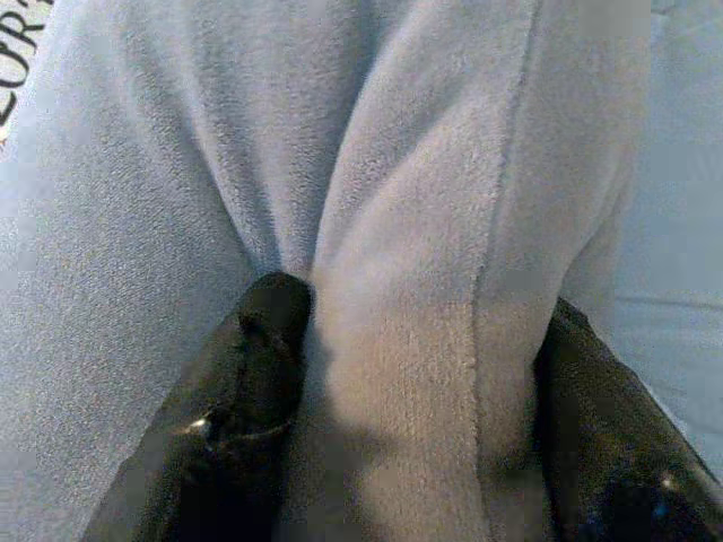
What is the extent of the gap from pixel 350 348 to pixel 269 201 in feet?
0.124

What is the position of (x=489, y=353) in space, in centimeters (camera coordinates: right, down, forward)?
(1.9, 1.3, 6.7)

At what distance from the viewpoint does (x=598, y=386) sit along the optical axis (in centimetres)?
6.4

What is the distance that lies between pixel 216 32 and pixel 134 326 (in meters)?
0.059

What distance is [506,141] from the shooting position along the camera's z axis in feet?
0.212

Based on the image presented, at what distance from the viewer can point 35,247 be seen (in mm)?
91

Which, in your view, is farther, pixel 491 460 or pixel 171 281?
pixel 171 281

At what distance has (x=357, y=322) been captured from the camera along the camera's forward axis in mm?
75

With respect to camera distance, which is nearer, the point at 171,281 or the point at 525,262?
the point at 525,262

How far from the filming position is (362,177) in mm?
80

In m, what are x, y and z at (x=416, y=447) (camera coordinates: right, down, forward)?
(0.008, 0.026, 0.067)

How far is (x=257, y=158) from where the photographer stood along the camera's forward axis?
9.2cm

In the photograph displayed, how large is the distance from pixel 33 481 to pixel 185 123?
71 millimetres

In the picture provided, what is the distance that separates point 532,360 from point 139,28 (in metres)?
0.096

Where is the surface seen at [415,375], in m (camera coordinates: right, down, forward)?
(0.008, 0.016, 0.068)

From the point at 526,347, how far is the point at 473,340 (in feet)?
0.034

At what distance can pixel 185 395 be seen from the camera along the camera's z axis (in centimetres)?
6.6

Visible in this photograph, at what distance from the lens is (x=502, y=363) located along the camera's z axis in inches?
2.70

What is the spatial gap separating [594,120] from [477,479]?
0.057 m

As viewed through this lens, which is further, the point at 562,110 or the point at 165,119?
the point at 165,119

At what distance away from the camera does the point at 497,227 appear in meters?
0.065
